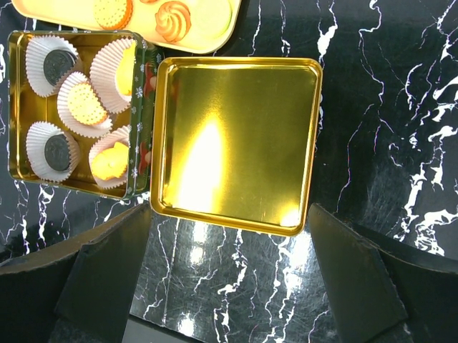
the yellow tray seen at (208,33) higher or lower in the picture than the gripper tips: Higher
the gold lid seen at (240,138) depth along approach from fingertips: 0.141 metres
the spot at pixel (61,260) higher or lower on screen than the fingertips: Lower
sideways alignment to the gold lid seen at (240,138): Right by 0.012 metres
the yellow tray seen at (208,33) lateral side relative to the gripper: Left
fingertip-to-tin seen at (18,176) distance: 0.322 metres
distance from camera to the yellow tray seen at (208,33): 0.287 metres
